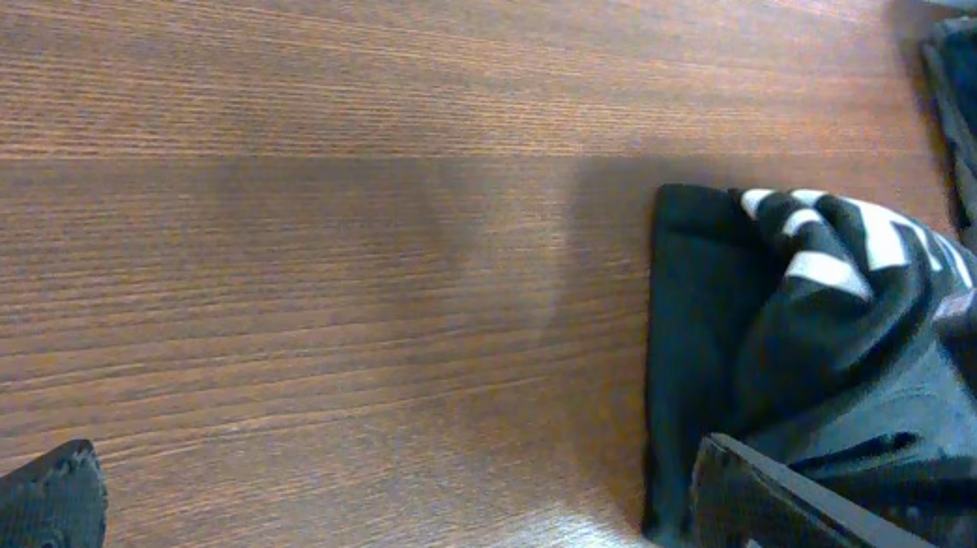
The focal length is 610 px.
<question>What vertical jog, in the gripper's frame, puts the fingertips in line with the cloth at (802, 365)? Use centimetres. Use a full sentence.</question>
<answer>The up/down move of the end effector in its own frame that lines it up with the cloth at (802, 365) is 8.2 centimetres down.</answer>
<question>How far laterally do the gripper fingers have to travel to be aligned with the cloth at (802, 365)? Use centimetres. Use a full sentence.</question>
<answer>The off-center distance of the cloth at (802, 365) from the gripper centerline is 17.0 centimetres to the right.</answer>
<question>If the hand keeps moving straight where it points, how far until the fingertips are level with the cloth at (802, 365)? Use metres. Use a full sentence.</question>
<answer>For the fingertips to be even with the cloth at (802, 365), the arm must advance 0.139 metres.</answer>
